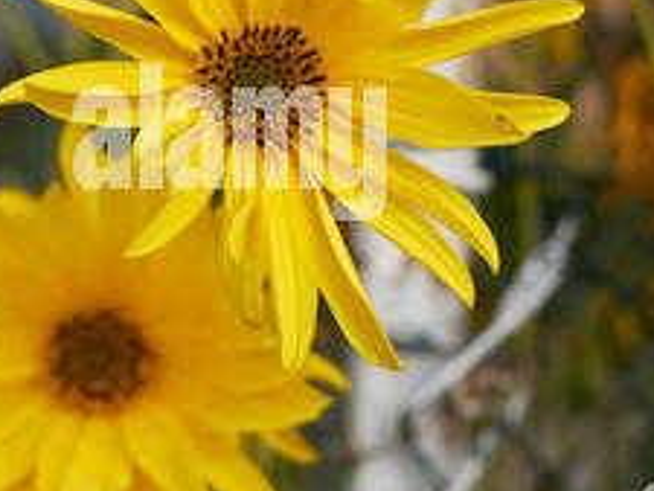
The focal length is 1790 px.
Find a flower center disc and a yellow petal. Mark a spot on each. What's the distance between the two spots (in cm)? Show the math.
Flower center disc: at (263, 82), depth ≈ 22.6 cm
Yellow petal: at (475, 33), depth ≈ 22.2 cm
Gap across the image ≈ 2.7 cm
Depth gap = 22.6 - 22.2 = 0.4 cm
Straight-line distance = √(gap across the image² + depth gap²) = √(2.7² + 0.4²) = 2.7 cm
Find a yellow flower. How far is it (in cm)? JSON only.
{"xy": [297, 56], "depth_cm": 23.2}
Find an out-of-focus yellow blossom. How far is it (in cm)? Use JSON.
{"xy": [71, 393], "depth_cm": 27.8}
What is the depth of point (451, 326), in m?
0.343
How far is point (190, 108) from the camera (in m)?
0.224
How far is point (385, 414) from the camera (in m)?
0.333
